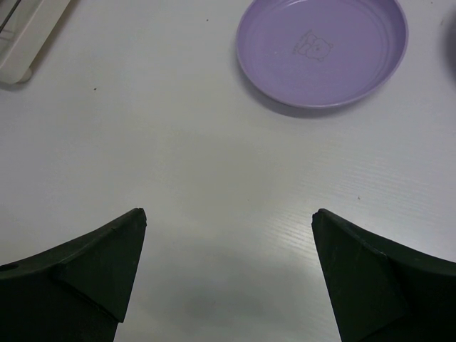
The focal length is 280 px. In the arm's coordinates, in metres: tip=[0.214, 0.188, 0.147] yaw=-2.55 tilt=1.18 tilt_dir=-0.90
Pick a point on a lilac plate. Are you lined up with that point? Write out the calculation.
Lilac plate: pixel (314, 53)
Where the gripper would land if lowered straight down: (259, 241)
Error right in the image: about 0.080 m
Error up in the image: about 0.230 m
Image right, in the arm's axes = (cos(yaw), sin(yaw)) = (cos(-2.55), sin(-2.55)) = (-0.830, -0.558)
Image up, in the arm's axes = (-sin(yaw), cos(yaw)) = (0.558, -0.830)
Move = error right * image right + error up * image up = 0.080 * (-0.830, -0.558) + 0.230 * (0.558, -0.830) = (0.062, -0.236) m
New position = tip + move = (0.214, 0.188) + (0.062, -0.236) = (0.276, -0.048) m
Length of the move = sqrt(0.062^2 + (-0.236)^2) = 0.244 m
Lined up (within 0.02 m)? 0.244 >= 0.02, so no
